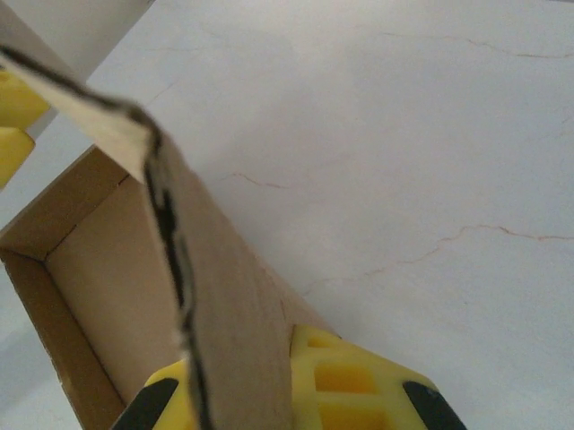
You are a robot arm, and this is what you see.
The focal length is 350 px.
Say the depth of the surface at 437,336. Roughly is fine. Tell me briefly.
Close to 251 mm.
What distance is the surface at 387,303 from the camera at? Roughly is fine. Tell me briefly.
Approximately 273 mm.
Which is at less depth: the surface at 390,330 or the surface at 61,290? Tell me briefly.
The surface at 390,330 sits closer.
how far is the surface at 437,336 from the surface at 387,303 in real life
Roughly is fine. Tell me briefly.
About 42 mm.
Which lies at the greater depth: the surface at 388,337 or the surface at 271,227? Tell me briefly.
My answer is the surface at 271,227.
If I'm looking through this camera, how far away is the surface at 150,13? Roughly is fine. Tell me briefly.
Roughly 613 mm.
